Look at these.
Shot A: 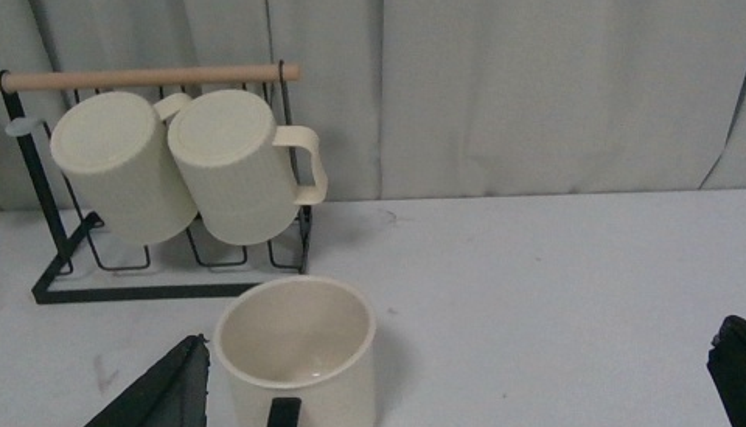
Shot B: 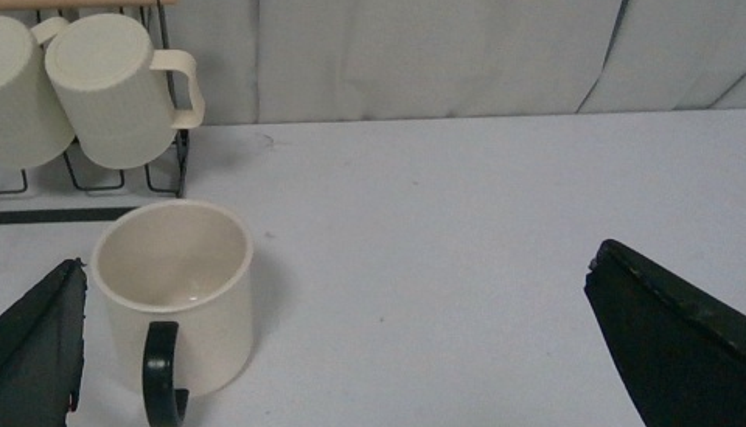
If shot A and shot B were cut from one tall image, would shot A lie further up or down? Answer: up
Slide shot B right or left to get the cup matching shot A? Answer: right
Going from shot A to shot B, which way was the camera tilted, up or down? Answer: down
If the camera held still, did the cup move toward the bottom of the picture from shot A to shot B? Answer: no
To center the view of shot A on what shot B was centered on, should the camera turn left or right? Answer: right
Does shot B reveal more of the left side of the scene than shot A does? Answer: no
